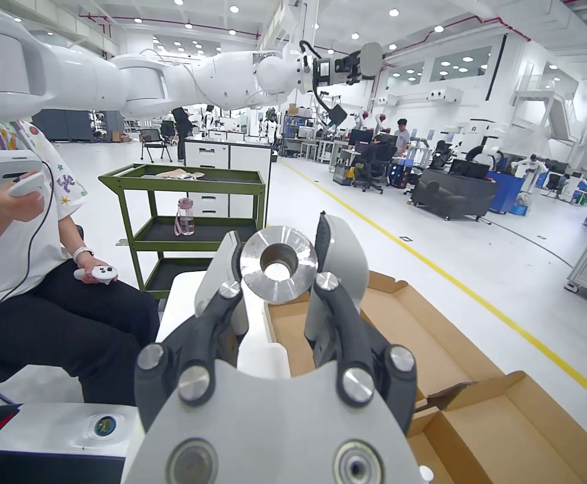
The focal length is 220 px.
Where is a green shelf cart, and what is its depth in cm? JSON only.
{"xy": [162, 277], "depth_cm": 131.5}
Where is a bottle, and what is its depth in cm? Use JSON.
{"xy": [184, 219], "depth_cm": 126.4}
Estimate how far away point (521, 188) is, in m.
3.84
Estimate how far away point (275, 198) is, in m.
3.30
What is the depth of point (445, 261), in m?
2.12
